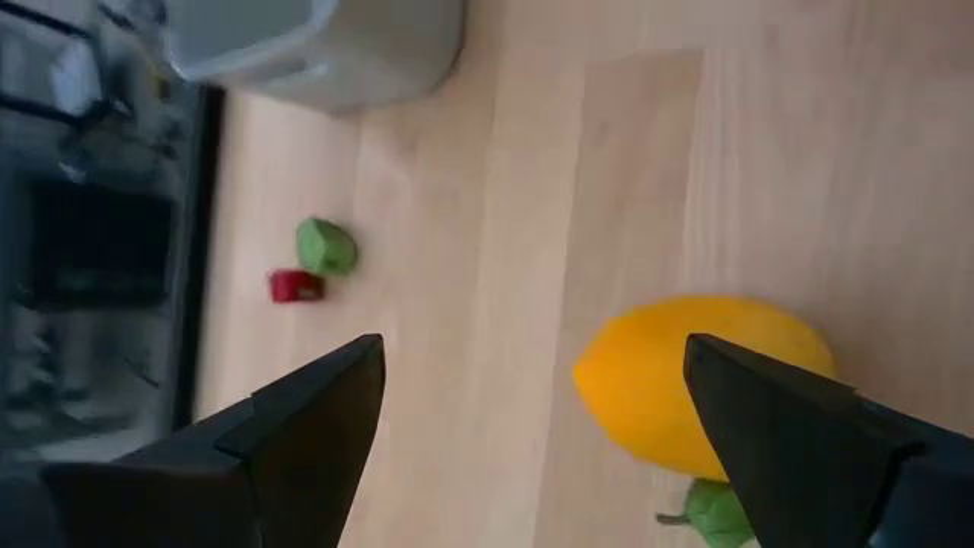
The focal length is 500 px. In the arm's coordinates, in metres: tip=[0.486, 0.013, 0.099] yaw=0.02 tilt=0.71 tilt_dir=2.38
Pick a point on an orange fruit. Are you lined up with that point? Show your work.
Orange fruit: pixel (647, 378)
Going straight down, the gripper lands at: (613, 358)
Error right in the image ~ 0.012 m
Error up in the image ~ -0.005 m
Image right, in the arm's axes = (cos(yaw), sin(yaw)) = (cos(0.02), sin(0.02)) = (1.000, 0.020)
Image up, in the arm's axes = (-sin(yaw), cos(yaw)) = (-0.020, 1.000)
Move = error right * image right + error up * image up = 0.012 * (1.000, 0.020) + (-0.005) * (-0.020, 1.000) = (0.012, -0.005) m
Goal = tip + move = (0.486, 0.013) + (0.012, -0.005) = (0.498, 0.008) m
Distance to move = sqrt(0.012**2 + (-0.005)**2) = 0.013 m
Lined up (within 0.02 m)? 0.013 < 0.02, so yes
